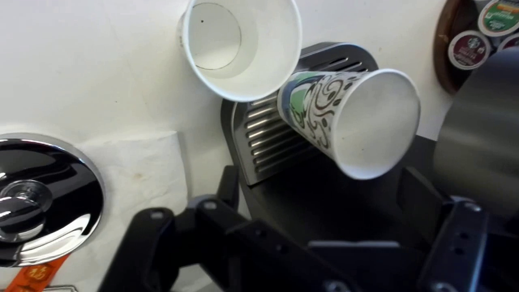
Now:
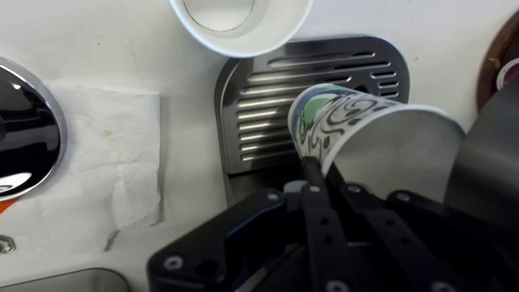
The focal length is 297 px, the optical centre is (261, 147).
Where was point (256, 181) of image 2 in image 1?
[270, 186]
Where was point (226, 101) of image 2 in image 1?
[236, 126]
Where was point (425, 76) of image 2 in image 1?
[390, 61]
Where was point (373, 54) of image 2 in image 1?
[346, 58]
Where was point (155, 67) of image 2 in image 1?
[167, 110]
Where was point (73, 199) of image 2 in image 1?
[119, 238]
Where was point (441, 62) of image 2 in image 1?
[400, 47]
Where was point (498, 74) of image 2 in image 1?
[448, 47]
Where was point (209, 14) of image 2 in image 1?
[207, 57]
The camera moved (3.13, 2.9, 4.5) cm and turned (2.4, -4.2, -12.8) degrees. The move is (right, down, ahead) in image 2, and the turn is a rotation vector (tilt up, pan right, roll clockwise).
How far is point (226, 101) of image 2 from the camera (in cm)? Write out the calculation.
In image 1: (236, 126)
Lens distortion: small
With the camera's turn undone = (236, 126) rotated by (-2.4, 4.2, 12.8) degrees = (262, 136)
Shift in x = 262 - 226 = 36 px
Pixels from centre = 262 - 261 = 1 px
Depth = (focal length × move right - pixels from centre × move ahead) / shift = (297 × 3.13 - 1 × 4.5) / 36 = (929.61 - 4.5) / 36 = 925.11 / 36 = 25.7 cm
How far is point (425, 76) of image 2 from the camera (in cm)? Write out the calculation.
In image 1: (390, 61)
Lens distortion: small
With the camera's turn undone = (390, 61) rotated by (-2.4, 4.2, 12.8) degrees = (430, 105)
Shift in y = 105 - 76 = 29 px
Pixels from centre = 105 - 147 = -42 px
Depth = (focal length × move down - pixels from centre × move ahead) / shift = (297 × 2.9 - (-42) × 4.5) / 29 = (861.3 - (-189)) / 29 = 1050.3 / 29 = 36.2 cm
